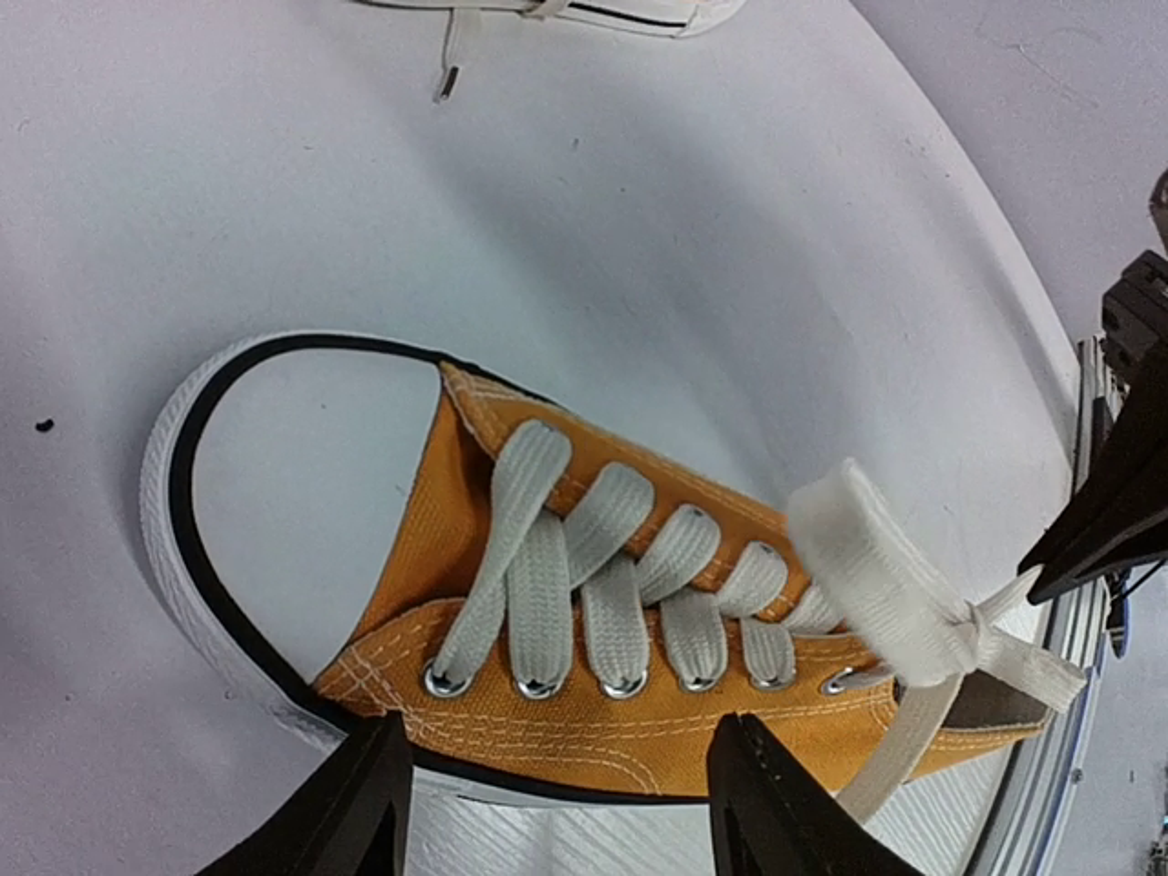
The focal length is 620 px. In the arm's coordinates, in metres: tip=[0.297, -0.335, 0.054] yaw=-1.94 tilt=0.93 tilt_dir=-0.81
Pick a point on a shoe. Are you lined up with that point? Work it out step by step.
Shoe: pixel (384, 528)
Going straight down, the gripper lands at: (530, 732)
Error right in the image ≈ -0.031 m
Error up in the image ≈ 0.034 m
Image right, in the arm's axes = (cos(yaw), sin(yaw)) = (cos(-1.94), sin(-1.94)) = (-0.361, -0.933)
Image up, in the arm's axes = (-sin(yaw), cos(yaw)) = (0.933, -0.361)
Move = error right × image right + error up × image up = -0.031 × (-0.361, -0.933) + 0.034 × (0.933, -0.361) = (0.043, 0.017) m
Target = tip + move = (0.297, -0.335) + (0.043, 0.017) = (0.340, -0.318) m
Length of the move = √(0.043² + 0.017²) = 0.046 m
Lined up (within 0.02 m)? 0.046 ≥ 0.02, so no
